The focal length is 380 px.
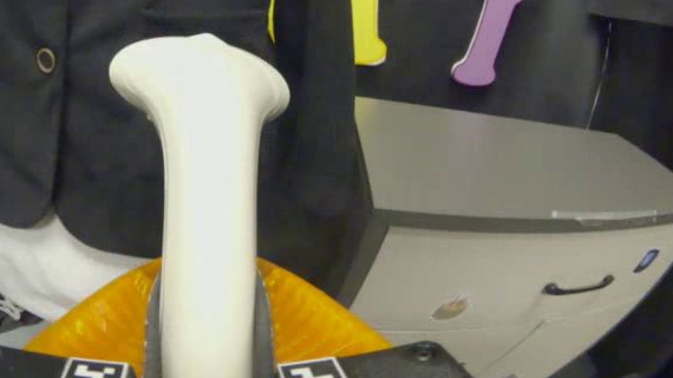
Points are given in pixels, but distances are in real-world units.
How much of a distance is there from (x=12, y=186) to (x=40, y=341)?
30.5 centimetres

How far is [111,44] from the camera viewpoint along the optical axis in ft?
0.77

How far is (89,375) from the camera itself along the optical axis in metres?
0.06

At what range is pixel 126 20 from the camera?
0.756 ft

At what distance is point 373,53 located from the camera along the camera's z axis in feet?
2.36

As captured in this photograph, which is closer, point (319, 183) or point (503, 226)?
point (503, 226)

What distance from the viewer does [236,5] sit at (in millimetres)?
247

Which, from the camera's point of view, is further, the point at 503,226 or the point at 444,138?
the point at 444,138

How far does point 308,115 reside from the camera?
0.32 metres

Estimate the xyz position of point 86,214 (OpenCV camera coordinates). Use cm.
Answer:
(-21.8, 3.7, 28.9)

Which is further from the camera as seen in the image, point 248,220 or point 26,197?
point 26,197

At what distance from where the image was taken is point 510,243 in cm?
29.7

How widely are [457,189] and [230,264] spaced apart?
0.765 feet

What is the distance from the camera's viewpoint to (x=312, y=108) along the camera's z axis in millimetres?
319

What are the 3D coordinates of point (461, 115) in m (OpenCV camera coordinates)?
(0.179, -0.105, 0.503)

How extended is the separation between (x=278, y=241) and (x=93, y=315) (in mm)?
287

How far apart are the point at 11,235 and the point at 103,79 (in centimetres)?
24.0
